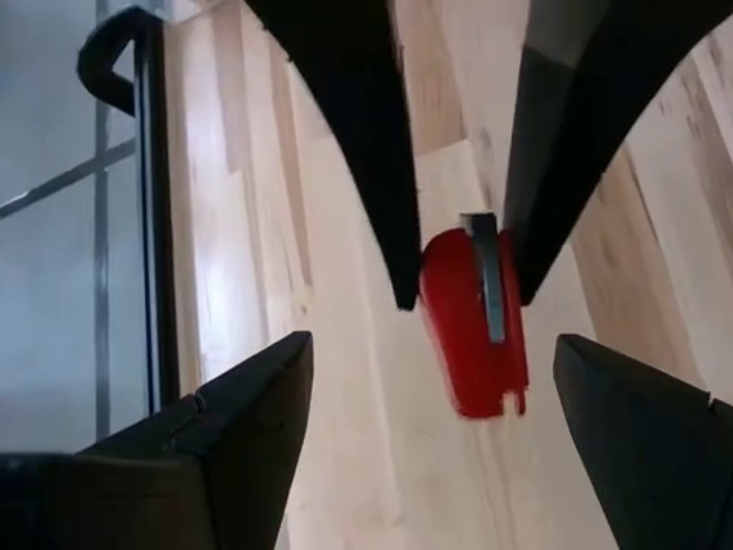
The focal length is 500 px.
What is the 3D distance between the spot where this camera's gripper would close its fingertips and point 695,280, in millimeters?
210

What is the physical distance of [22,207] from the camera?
2.260 metres

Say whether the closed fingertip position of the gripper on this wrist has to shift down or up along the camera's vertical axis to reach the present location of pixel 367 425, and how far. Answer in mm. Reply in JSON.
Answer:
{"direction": "down", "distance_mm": 79}

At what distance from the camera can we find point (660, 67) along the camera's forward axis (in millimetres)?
70

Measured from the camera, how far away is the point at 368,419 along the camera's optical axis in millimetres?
325

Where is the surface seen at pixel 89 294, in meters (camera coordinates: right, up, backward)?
(-1.045, -0.072, -1.915)

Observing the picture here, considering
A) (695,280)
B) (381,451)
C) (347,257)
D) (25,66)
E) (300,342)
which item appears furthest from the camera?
(25,66)

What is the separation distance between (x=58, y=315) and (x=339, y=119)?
2252 millimetres

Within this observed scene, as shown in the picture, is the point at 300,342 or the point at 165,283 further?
the point at 165,283

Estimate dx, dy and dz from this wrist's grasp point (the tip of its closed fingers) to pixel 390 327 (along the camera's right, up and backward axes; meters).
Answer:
(0.000, -0.015, -0.220)

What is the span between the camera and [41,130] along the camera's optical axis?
228.8 centimetres

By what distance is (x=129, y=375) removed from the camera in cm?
172.4

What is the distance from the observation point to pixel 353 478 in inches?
12.70

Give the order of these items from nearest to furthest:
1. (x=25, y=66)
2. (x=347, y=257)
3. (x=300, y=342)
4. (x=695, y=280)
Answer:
1. (x=300, y=342)
2. (x=695, y=280)
3. (x=347, y=257)
4. (x=25, y=66)

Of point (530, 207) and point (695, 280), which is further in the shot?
point (695, 280)

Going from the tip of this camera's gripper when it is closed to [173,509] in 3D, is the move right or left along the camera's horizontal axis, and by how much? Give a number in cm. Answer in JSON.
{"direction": "left", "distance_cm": 3.6}

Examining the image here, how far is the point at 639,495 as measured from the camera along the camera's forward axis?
0.075m

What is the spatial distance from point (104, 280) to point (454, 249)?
6.699ft

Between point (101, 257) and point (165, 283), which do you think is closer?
point (165, 283)

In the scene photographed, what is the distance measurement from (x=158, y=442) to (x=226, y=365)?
34.2 cm

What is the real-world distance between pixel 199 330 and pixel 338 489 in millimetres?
174

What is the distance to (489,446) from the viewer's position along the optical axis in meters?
0.284

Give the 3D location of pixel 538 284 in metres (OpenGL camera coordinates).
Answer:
(0.035, -0.002, -0.100)

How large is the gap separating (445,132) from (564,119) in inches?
10.57

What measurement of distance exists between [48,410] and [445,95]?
210.3 cm

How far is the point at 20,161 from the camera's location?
2.333 meters

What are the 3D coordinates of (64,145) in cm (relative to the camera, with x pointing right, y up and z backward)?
(-129.0, 55.3, -217.9)
